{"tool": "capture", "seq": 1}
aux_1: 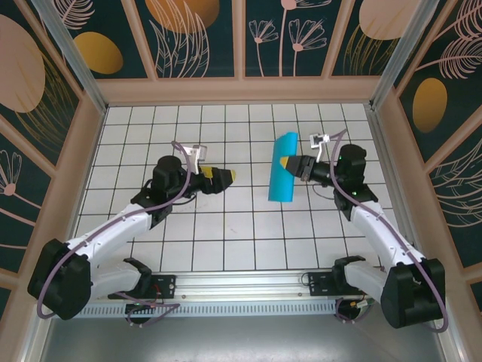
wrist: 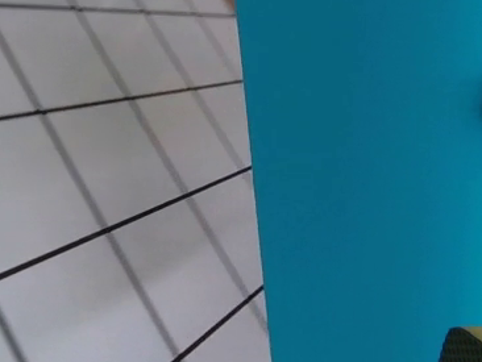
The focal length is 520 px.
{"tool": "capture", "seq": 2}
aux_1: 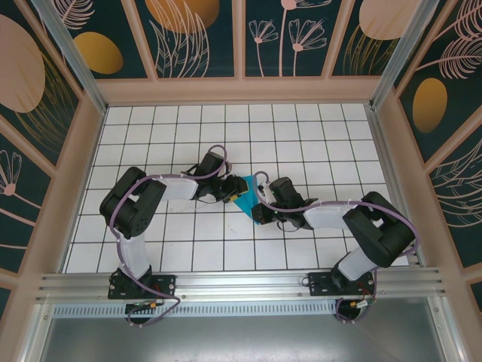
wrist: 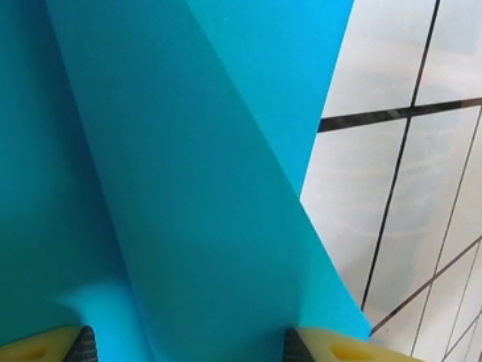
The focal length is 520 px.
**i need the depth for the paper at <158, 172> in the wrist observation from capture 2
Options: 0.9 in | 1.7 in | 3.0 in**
3.0 in

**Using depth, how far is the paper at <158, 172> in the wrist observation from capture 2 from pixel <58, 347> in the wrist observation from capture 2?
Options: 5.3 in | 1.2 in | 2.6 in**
1.2 in

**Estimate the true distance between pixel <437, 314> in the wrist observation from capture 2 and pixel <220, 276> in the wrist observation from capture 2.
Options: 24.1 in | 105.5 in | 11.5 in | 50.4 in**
11.5 in

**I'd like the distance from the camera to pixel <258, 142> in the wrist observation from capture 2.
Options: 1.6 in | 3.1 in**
3.1 in

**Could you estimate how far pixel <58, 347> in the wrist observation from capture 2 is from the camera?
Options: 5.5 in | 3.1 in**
3.1 in

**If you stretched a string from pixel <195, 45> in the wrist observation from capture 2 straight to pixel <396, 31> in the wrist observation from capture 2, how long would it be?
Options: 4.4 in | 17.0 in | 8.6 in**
4.4 in

